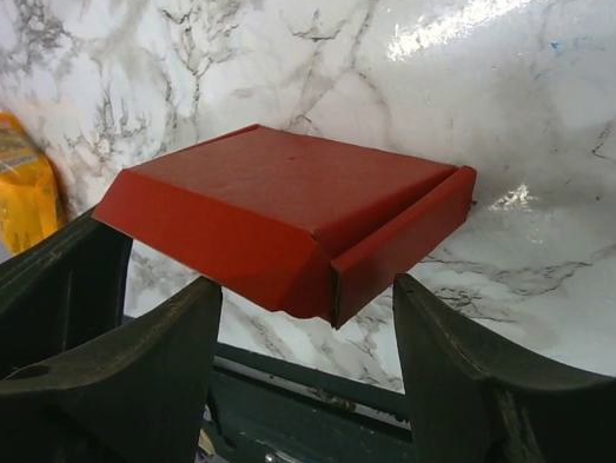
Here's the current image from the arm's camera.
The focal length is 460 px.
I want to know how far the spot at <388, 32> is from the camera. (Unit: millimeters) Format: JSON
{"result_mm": 177}
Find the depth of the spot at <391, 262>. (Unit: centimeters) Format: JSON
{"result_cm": 14.7}
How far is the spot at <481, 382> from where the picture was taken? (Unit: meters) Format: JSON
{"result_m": 0.067}
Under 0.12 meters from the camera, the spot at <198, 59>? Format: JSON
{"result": false}
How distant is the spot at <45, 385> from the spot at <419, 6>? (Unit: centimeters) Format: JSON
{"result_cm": 16.2}
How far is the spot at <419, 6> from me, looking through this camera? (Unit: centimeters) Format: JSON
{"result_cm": 16.4}
